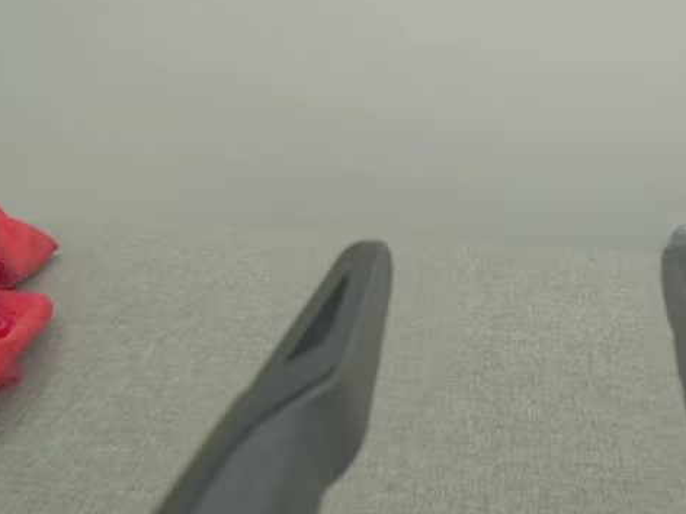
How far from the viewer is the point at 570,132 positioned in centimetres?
64.9

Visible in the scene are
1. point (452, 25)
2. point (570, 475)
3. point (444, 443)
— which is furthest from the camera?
point (452, 25)

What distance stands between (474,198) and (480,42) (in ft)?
0.520

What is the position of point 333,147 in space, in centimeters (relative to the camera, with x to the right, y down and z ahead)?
(-0.8, -10.6, 71.5)

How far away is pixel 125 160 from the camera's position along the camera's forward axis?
0.776 metres

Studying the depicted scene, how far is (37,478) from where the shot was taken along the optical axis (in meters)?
0.292

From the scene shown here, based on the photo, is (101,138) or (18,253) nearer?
(18,253)

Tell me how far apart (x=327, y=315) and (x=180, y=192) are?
2.330 feet

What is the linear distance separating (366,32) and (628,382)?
1.454 ft

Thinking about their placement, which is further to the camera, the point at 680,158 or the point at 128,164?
the point at 128,164

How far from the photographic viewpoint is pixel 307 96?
27.30 inches

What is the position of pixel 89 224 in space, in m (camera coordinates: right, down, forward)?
(-0.146, -0.020, 0.481)

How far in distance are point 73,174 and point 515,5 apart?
472mm

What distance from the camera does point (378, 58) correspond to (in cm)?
65.7

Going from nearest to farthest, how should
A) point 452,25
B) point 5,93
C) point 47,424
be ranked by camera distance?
1. point 47,424
2. point 452,25
3. point 5,93

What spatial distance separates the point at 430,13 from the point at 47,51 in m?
0.355

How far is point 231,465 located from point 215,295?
1.058ft

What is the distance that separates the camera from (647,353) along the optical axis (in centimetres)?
31.9

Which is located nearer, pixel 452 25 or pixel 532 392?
pixel 532 392

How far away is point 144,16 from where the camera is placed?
2.265ft

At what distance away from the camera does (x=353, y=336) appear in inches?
3.46

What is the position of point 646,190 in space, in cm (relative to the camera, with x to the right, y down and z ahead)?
(29.5, -6.4, 66.0)

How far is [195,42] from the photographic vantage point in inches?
27.25
